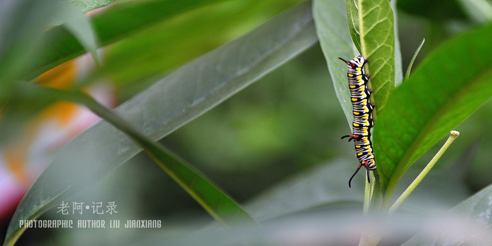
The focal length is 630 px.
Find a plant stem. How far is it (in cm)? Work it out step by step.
Pixel: (424, 172)
Opposite edges: (389, 213), (458, 131)
Apparent size = √((458 − 389)² + (213 − 131)²) = 107 px
True size ≈ 2.8 cm
Distance from the camera = focal length × true size ÷ apparent size = 630 × 2.8 ÷ 107 = 16.5 cm
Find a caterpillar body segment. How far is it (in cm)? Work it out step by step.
Pixel: (360, 114)
Opposite edges: (357, 57), (368, 181)
Apparent size = √((368 − 357)² + (181 − 57)²) = 124 px
True size ≈ 3.7 cm
Distance from the camera = focal length × true size ÷ apparent size = 630 × 3.7 ÷ 124 = 18.8 cm
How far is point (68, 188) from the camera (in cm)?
18.5
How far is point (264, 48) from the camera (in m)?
0.221
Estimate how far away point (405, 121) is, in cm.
15.7
